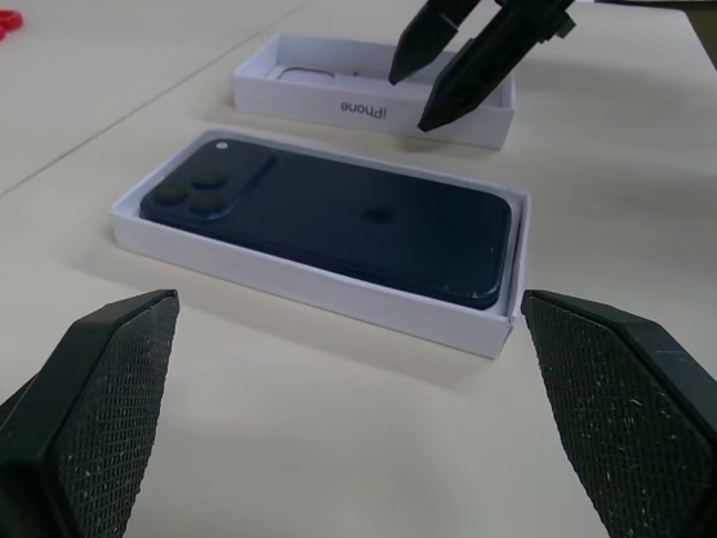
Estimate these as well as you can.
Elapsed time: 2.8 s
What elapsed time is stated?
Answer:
2.8 s
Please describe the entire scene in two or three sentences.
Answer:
A dark smartphone lies face down in an open white box on a pale tabletop, with another open white box marked "iPhone" behind it. The textured black jaws of a gripper occupy the lower left and lower right of the view, while the dark, pointed tips of what appears to be another gripper hang over the farther box. A small part of a red object is visible at the upper left edge.
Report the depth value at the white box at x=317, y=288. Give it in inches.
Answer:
About 8.0 inches.
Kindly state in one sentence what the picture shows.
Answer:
The picture shows a dark phone resting in an open white box on a light-coloured table, with a second open white box behind it and black gripper parts in view.
